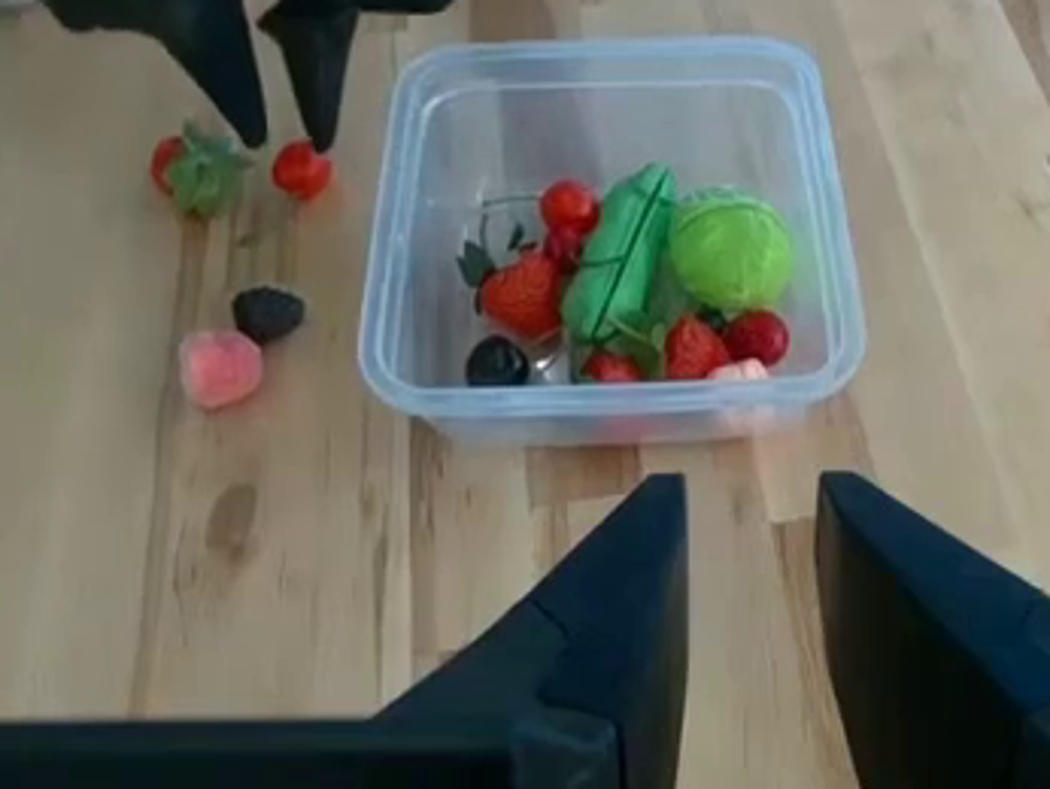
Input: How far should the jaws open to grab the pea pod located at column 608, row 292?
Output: 3.0 cm.
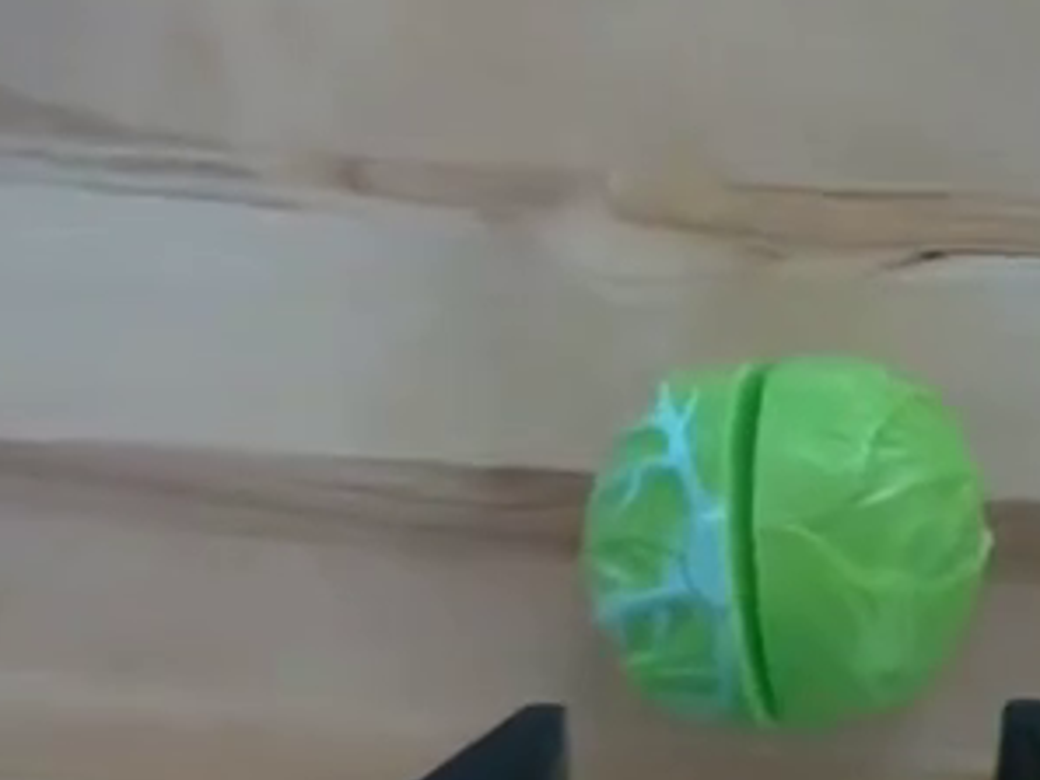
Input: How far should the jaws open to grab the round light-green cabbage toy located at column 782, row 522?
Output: 5.1 cm.
